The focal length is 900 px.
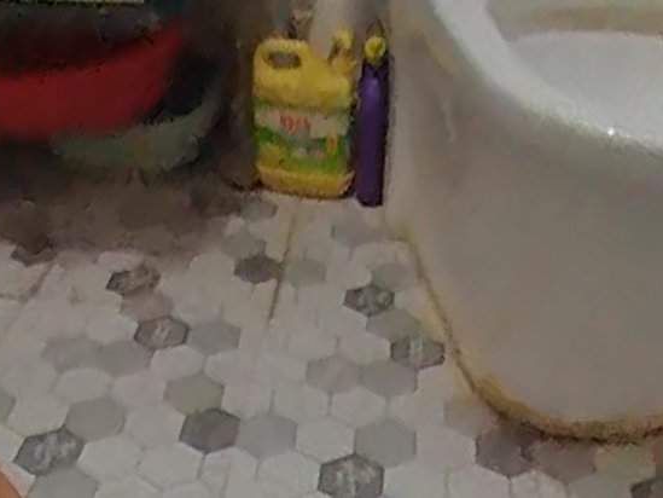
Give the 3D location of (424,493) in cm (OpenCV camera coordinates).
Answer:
(9.0, 23.6, 86.6)

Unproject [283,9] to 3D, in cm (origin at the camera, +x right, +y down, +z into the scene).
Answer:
(-7.3, -36.3, 136.0)

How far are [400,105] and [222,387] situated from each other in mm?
453

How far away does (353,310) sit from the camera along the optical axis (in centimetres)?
111.3

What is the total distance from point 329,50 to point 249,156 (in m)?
0.208

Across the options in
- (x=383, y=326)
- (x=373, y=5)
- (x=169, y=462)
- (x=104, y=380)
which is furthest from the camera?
(x=373, y=5)

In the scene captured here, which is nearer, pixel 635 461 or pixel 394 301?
pixel 635 461

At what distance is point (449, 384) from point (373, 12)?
535 mm

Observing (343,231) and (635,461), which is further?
(343,231)

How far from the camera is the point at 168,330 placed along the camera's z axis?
108.4 cm

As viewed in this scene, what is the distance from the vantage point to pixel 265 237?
128.9 centimetres

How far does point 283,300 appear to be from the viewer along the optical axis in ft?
3.735

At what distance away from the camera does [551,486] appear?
2.898ft

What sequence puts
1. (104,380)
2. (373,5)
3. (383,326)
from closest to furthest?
(104,380) < (383,326) < (373,5)

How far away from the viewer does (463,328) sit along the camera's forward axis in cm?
111.2

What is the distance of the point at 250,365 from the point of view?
1035mm

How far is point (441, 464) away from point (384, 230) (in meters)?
0.478

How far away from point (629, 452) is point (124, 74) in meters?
0.896

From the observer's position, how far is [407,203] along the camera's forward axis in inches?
49.96

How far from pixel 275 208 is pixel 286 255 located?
0.102 m

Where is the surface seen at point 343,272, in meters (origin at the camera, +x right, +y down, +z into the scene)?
(0.016, 0.032, 1.202)

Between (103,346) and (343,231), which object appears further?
(343,231)

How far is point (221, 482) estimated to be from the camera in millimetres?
866
